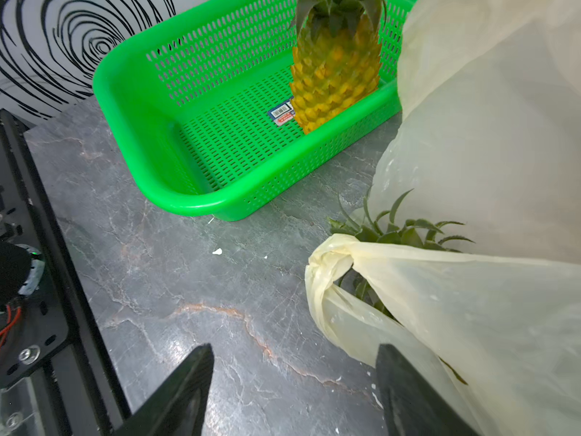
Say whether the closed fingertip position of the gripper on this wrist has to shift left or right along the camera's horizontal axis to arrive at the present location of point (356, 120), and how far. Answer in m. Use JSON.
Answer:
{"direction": "right", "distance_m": 0.058}

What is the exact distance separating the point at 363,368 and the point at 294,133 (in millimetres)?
271

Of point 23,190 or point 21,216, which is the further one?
point 23,190

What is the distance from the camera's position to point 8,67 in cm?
38.8

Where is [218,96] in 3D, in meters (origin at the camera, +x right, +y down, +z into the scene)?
(-0.112, -0.176, 0.379)

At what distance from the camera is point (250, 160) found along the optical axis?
0.324m

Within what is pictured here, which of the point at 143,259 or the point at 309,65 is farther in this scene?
the point at 143,259

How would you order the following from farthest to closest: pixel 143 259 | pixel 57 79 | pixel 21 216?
pixel 57 79 → pixel 21 216 → pixel 143 259

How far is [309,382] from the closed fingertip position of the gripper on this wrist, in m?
0.153

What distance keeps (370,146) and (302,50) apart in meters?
0.149

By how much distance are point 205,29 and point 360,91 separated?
0.232 m

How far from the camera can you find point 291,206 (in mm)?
296

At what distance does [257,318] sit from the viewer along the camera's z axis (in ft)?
0.805

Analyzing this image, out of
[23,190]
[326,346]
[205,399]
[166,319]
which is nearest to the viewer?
[205,399]

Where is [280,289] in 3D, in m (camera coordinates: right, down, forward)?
(-0.010, 0.070, 0.255)

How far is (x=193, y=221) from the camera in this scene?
0.979ft

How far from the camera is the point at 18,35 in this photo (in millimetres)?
374

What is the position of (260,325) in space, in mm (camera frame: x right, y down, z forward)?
(-30, 99, 243)

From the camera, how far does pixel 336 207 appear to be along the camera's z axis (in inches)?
11.46

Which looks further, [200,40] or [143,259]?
[200,40]

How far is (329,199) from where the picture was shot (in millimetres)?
296

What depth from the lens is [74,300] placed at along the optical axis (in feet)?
0.882

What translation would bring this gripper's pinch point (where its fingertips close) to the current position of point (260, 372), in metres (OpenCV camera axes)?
(-0.030, 0.082, 0.131)

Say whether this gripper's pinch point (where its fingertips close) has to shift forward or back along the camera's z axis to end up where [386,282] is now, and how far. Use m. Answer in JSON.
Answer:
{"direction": "forward", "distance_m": 0.032}

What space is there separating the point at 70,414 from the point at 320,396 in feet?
0.749

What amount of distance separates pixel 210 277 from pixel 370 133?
0.881 feet

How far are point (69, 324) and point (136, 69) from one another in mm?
277
